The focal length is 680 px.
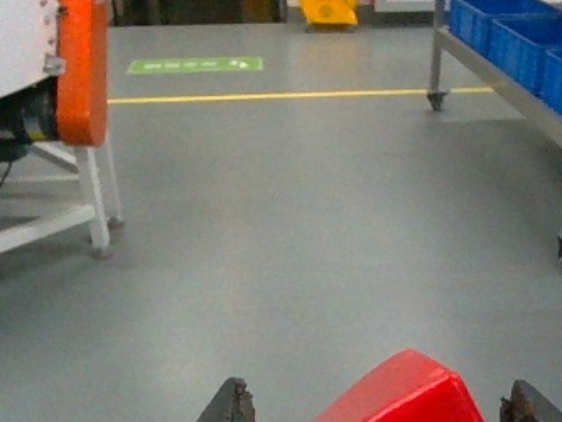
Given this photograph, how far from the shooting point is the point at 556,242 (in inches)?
84.46

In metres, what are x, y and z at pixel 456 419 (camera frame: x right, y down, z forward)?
(0.022, 0.026, 0.081)

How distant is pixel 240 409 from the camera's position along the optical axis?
0.265 ft

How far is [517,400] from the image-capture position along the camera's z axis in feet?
0.276

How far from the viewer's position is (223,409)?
0.264 ft

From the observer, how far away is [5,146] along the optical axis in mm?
1859

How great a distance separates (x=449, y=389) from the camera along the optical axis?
0.269ft

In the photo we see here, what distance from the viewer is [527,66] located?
2.268 m

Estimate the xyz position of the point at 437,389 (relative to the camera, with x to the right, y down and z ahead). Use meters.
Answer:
(0.019, 0.022, 0.082)

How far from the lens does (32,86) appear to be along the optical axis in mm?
1788

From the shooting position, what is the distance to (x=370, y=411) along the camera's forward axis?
84 mm
